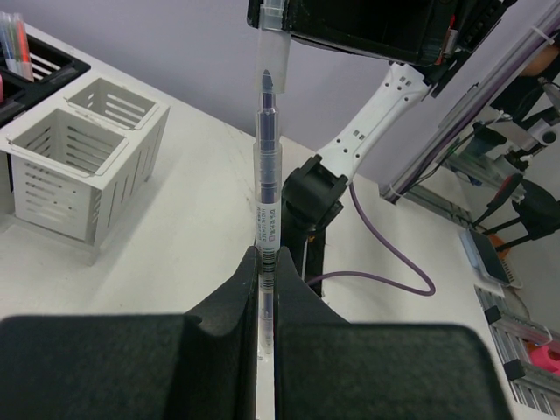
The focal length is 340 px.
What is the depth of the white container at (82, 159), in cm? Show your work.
Actual size ~ 20.0 cm
Opposite edges: (42, 227), (108, 79)
Apparent size = sqrt((108 - 42)**2 + (227 - 79)**2) = 162 px
Depth = focal length * actual size / apparent size = 340 * 20.0 / 162 = 42.0 cm
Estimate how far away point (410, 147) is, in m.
0.773
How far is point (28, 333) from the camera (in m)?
0.034
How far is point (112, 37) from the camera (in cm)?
68.3
